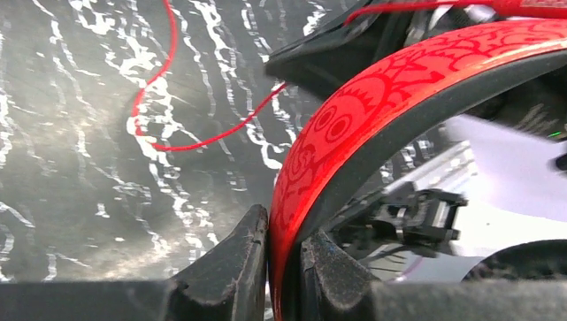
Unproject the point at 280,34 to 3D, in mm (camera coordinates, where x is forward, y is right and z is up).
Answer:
(540, -3, 176)

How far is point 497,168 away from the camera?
0.755m

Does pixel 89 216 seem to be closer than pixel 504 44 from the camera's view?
No

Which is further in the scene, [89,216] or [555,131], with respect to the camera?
[89,216]

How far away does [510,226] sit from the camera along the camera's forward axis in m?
0.452

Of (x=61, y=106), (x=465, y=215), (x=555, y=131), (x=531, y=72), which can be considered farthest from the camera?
(x=465, y=215)

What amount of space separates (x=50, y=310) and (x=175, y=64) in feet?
1.484

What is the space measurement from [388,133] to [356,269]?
35 millimetres

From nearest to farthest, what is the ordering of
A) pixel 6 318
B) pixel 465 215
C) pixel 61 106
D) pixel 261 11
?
1. pixel 6 318
2. pixel 61 106
3. pixel 465 215
4. pixel 261 11

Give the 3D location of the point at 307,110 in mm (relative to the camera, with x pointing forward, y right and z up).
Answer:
(556, 35, 71)

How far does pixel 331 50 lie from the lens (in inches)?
10.00

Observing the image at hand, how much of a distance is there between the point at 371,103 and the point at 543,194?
73.8cm

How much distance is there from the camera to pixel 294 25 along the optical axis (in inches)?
21.85

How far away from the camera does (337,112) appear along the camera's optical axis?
0.353 ft

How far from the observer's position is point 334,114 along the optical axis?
0.108m

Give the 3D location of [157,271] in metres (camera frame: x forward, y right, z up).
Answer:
(0.422, -0.140, -0.123)

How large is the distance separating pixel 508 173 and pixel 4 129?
31.40 inches

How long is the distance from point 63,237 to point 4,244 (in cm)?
4.7

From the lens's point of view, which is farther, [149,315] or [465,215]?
[465,215]

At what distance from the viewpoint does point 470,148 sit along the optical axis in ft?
2.518

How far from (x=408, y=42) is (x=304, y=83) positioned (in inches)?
3.80

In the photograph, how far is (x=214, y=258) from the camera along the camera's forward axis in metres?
0.091

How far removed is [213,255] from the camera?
0.094 metres
